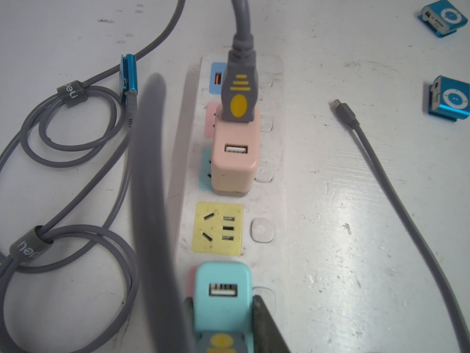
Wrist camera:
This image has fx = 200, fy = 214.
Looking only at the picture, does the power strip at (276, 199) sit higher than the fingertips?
Yes.
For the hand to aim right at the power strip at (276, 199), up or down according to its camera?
Up from the camera's view.
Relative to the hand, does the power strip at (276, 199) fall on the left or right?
Right, that's it.
